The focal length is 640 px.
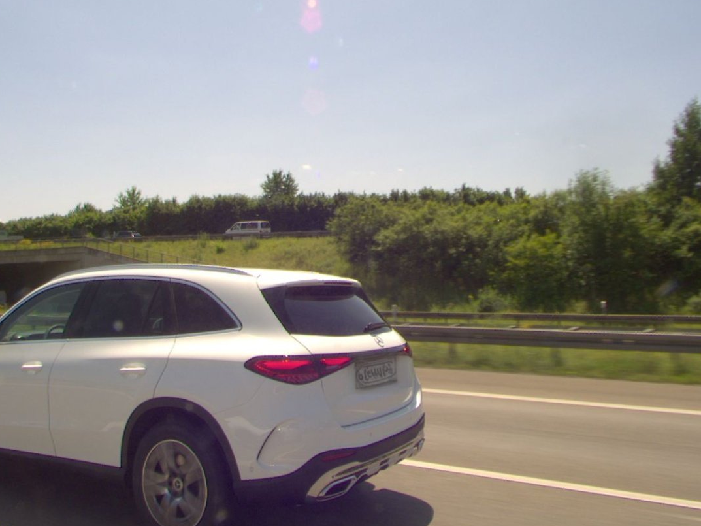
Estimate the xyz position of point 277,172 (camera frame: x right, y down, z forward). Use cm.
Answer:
(-851, -1004, 7402)

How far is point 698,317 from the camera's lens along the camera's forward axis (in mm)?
29038

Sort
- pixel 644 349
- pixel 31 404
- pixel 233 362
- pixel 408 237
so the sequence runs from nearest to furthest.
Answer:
pixel 233 362 → pixel 31 404 → pixel 644 349 → pixel 408 237

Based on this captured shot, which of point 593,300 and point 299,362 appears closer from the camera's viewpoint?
point 299,362

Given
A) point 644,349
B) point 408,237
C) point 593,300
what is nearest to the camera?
point 644,349

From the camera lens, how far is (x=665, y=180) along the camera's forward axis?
34.5 meters

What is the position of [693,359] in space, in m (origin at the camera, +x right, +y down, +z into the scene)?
(6.05, 1.66, 11.68)

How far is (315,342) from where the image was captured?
3.35 meters

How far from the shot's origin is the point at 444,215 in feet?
135

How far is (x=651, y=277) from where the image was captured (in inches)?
1238

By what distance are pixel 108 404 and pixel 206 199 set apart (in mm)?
73676

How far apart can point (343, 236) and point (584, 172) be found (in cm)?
1598

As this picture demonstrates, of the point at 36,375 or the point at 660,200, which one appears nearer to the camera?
the point at 36,375

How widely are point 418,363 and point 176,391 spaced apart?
4.82 feet

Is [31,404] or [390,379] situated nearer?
[390,379]

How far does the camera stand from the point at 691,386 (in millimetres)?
10314

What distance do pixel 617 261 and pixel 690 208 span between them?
5086mm

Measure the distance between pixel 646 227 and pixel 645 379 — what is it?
22.5 m

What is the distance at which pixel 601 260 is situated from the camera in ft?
121

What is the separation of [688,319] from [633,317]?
6.56 feet

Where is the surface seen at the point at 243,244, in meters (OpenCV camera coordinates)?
(-8.93, -1.43, 52.87)

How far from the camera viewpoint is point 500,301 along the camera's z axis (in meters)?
34.9

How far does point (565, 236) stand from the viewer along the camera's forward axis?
35007mm
